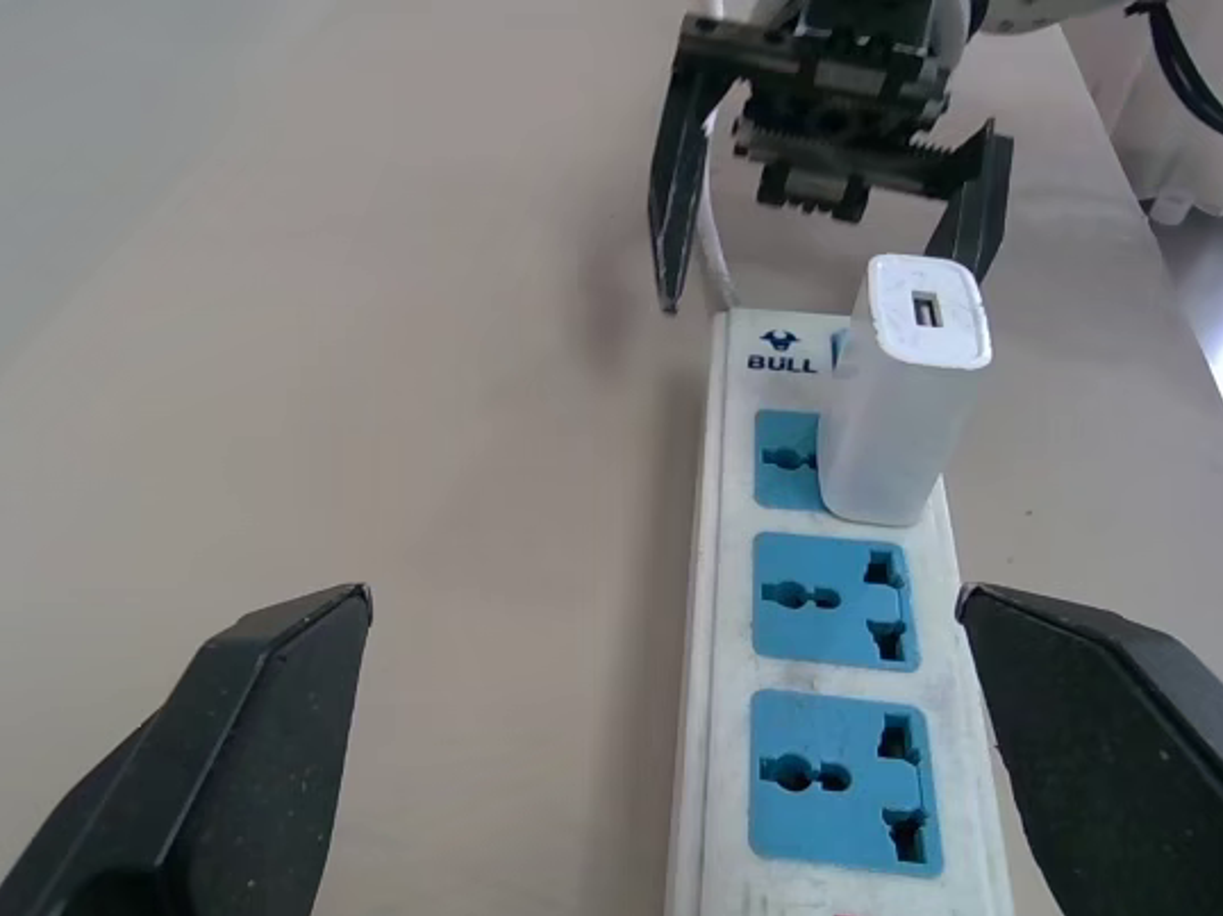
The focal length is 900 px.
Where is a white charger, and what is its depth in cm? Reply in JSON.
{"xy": [912, 362], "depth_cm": 16.6}
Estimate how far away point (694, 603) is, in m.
0.189
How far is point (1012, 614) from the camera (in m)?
0.092
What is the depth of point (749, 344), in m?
0.236
